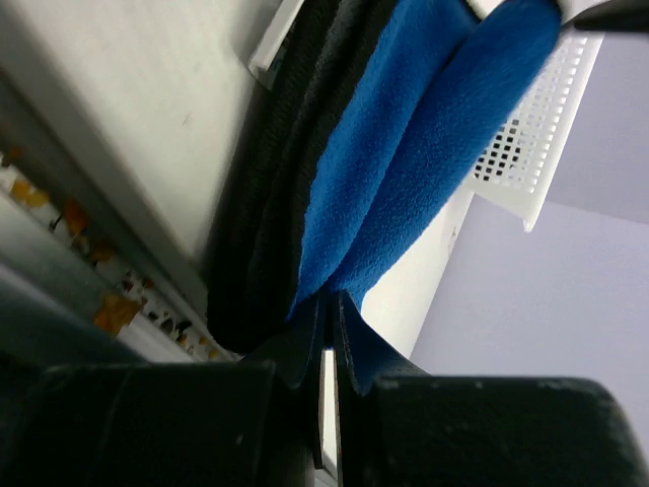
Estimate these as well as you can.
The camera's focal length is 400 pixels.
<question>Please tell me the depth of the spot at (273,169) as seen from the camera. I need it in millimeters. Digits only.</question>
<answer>107</answer>
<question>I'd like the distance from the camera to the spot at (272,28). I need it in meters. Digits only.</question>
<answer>0.097</answer>
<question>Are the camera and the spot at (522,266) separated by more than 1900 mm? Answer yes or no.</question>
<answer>No</answer>
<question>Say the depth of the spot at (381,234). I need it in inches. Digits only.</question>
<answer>5.5</answer>
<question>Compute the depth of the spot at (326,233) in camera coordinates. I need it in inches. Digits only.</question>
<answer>5.0</answer>
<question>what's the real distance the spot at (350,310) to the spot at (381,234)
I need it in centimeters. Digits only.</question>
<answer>3.5</answer>
